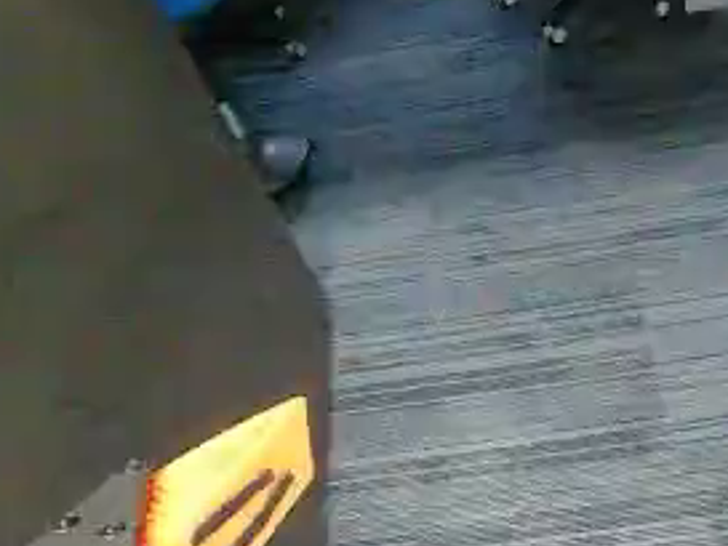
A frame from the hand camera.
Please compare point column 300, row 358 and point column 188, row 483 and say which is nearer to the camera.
point column 188, row 483
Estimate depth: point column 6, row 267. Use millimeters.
590mm
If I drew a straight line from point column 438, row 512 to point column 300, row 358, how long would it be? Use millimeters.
362mm
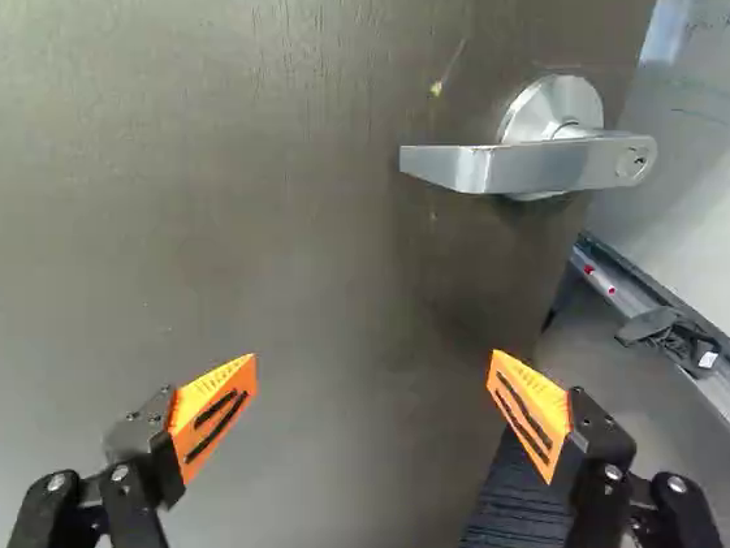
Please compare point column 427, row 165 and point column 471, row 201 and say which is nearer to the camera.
point column 427, row 165
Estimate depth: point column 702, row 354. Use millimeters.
499mm
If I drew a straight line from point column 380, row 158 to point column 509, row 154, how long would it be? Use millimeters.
84mm
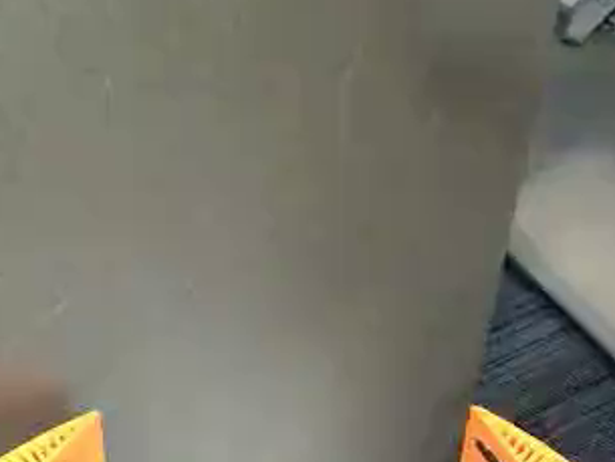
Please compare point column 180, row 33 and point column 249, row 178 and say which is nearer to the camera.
point column 180, row 33
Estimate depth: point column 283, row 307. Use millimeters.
250mm
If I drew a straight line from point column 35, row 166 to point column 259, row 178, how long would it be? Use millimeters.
88mm
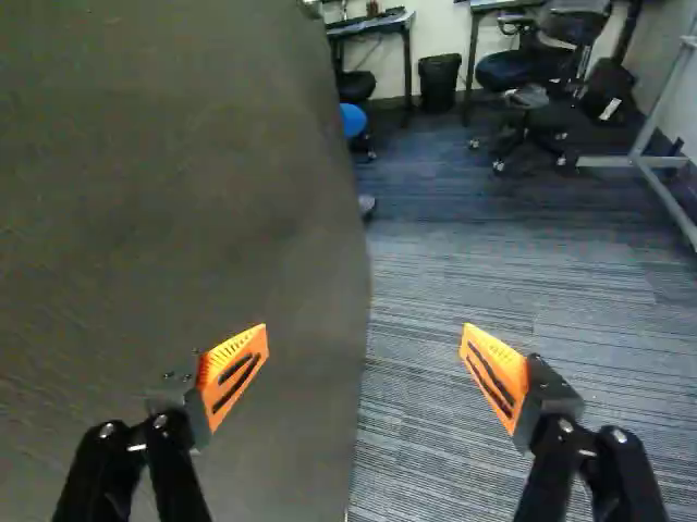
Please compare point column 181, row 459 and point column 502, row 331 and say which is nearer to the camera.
point column 181, row 459
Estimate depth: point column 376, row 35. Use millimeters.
2366mm
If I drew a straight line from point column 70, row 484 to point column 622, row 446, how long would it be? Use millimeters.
192mm
